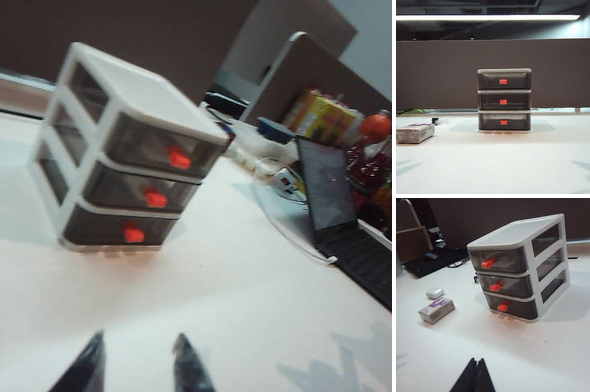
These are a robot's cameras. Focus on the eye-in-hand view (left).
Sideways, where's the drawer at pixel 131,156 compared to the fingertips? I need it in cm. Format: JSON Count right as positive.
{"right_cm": -3.6}

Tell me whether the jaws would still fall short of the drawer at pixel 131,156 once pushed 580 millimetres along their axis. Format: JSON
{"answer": false}

